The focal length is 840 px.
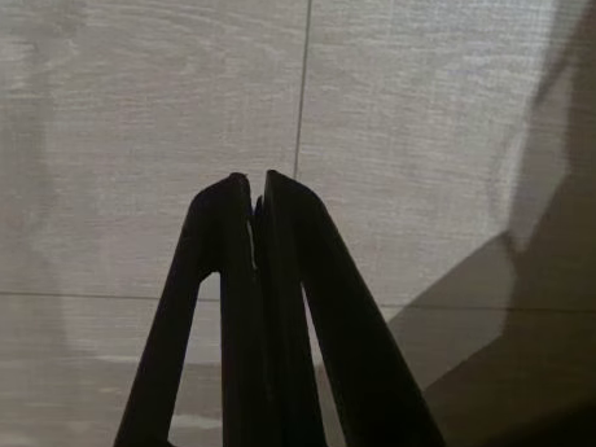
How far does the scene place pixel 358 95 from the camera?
44.0cm

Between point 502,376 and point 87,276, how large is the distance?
0.249 meters

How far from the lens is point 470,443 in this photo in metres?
0.533

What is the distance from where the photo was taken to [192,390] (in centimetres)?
49.3

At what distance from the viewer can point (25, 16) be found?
0.405m

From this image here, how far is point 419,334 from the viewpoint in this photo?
50.0 centimetres

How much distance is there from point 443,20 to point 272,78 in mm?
88

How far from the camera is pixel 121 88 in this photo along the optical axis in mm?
424

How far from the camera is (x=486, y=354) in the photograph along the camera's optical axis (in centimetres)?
50.9

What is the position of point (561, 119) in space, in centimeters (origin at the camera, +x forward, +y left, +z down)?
(45.7, -13.3, -5.3)

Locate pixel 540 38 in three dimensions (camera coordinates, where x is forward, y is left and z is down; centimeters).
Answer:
(43.9, -11.8, -9.2)

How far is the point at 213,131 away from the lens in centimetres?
43.9

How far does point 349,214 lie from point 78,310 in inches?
6.36

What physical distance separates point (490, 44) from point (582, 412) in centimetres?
23.4

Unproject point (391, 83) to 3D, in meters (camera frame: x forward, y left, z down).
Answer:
(0.439, -0.046, -0.071)

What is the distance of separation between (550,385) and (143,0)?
0.323 m

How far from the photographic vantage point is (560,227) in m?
0.481

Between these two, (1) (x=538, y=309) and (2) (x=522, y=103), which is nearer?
(2) (x=522, y=103)
